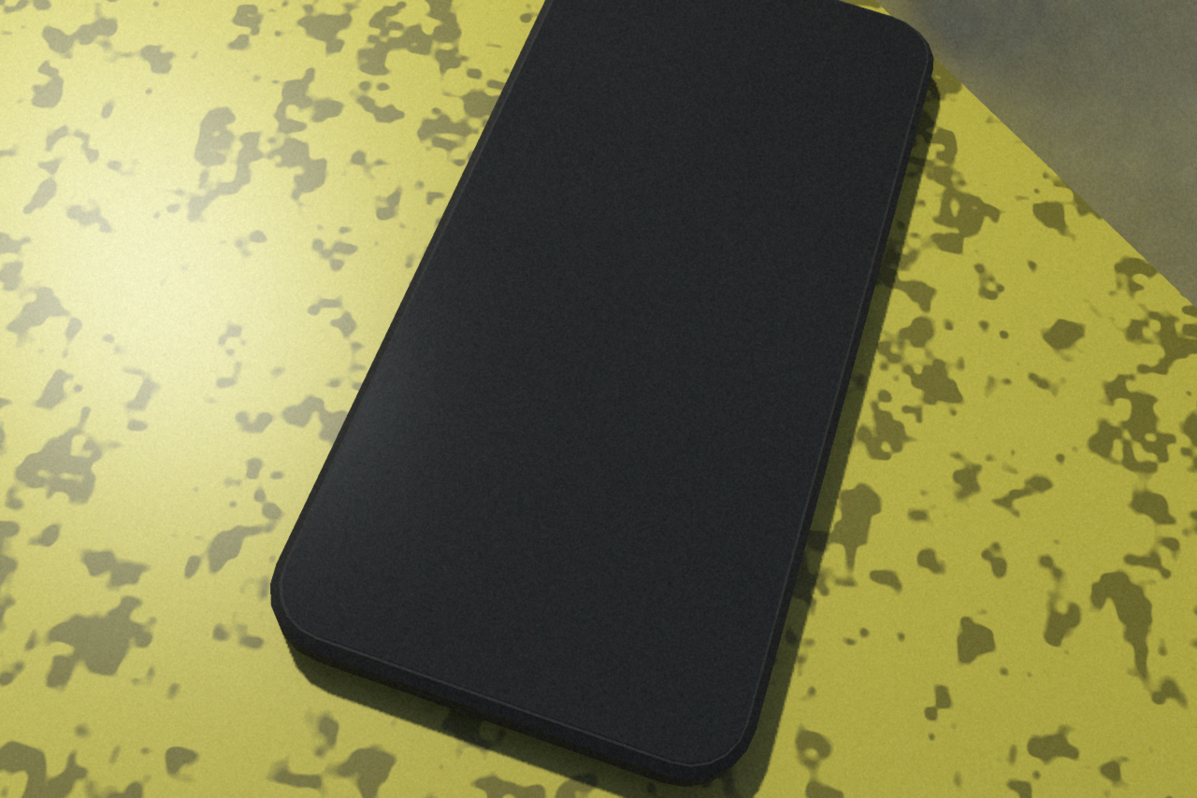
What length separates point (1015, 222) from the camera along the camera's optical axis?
0.803ft

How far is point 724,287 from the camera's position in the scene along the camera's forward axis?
223 millimetres

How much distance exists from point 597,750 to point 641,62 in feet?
0.419

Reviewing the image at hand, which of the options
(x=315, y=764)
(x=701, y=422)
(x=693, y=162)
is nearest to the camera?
(x=315, y=764)

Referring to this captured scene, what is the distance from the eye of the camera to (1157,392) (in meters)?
0.230

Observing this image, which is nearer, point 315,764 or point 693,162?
point 315,764

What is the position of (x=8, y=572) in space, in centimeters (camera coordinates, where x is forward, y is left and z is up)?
(19.8, 8.9, -2.6)

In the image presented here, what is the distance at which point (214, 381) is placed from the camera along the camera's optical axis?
0.707 feet

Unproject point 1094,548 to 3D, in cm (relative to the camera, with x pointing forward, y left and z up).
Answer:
(21.5, -8.2, -2.5)

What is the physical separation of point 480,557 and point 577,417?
2.8 centimetres

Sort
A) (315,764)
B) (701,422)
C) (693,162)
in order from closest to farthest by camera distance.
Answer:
1. (315,764)
2. (701,422)
3. (693,162)

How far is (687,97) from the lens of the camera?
0.241 m

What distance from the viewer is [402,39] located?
25.3 centimetres

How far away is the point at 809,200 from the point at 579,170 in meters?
0.041

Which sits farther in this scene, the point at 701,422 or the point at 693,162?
the point at 693,162

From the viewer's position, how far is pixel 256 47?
0.817 feet

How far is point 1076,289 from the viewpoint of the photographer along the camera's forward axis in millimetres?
239

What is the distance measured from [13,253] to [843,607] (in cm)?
15.1

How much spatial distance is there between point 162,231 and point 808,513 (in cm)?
12.1

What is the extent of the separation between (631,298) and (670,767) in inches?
3.06

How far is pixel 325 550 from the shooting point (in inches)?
7.68

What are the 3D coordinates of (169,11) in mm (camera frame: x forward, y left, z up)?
(251, 82, 75)

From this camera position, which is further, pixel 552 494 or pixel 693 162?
pixel 693 162
